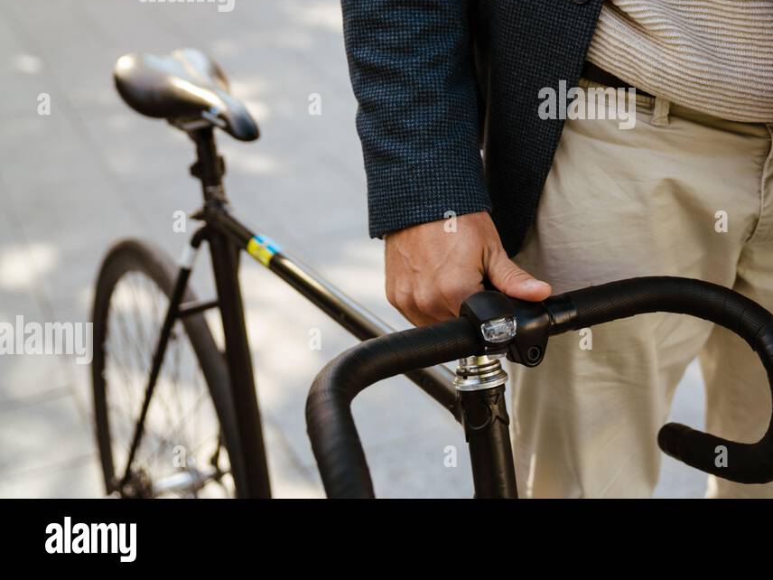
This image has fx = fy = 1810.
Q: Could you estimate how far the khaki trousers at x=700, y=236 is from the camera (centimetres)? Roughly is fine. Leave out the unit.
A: 149
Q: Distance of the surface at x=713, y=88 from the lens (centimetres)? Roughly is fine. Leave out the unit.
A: 140
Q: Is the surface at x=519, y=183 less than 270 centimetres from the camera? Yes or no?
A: yes
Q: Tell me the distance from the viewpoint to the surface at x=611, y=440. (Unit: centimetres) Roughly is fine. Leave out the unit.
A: 153
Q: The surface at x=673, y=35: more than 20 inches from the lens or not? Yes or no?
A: yes
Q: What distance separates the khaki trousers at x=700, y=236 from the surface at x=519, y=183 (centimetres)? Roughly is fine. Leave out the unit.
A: 16
